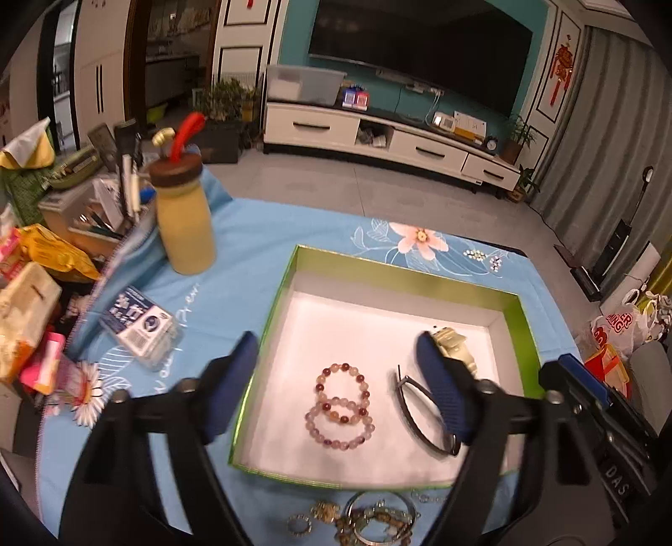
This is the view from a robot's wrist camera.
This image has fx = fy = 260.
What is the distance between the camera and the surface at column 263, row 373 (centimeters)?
19.2
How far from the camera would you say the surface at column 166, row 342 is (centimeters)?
21.0
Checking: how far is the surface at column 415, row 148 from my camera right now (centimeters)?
160.6
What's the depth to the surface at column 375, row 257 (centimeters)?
37.8
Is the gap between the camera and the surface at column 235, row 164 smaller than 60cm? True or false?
False
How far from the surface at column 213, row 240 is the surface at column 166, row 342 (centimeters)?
14.4
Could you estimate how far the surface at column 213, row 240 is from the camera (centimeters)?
30.4
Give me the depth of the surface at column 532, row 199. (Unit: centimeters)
208.5
